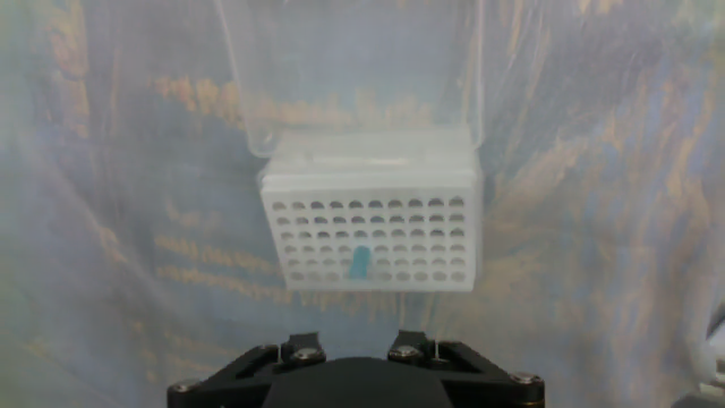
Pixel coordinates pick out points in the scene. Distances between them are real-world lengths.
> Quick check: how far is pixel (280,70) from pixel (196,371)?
12.4 inches
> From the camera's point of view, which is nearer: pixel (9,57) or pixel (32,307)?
Pixel (9,57)
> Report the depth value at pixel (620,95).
10.7 inches
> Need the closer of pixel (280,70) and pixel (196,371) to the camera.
Pixel (280,70)
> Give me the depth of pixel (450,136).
11.7 inches
